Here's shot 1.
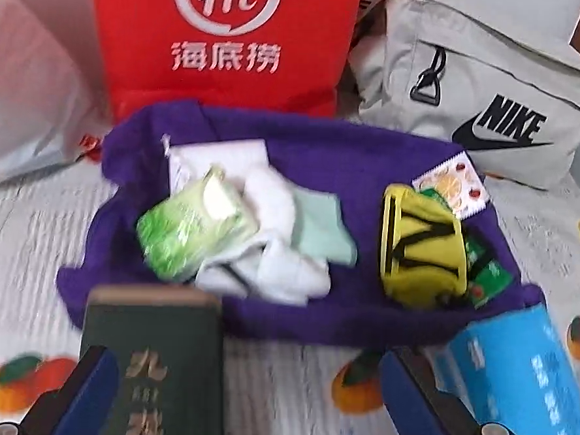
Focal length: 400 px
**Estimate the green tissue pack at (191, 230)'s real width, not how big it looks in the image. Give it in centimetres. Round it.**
8

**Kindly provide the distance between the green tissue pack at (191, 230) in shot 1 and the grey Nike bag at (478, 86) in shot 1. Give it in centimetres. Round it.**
33

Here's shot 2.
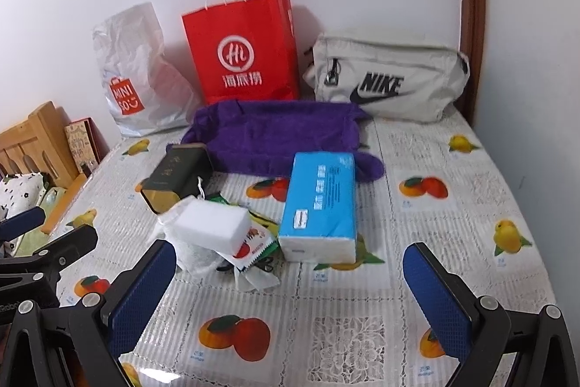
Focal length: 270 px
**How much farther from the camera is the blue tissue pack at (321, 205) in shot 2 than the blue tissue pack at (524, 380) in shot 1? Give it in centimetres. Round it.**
11

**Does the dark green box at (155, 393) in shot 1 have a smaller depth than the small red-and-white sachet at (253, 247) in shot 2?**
yes

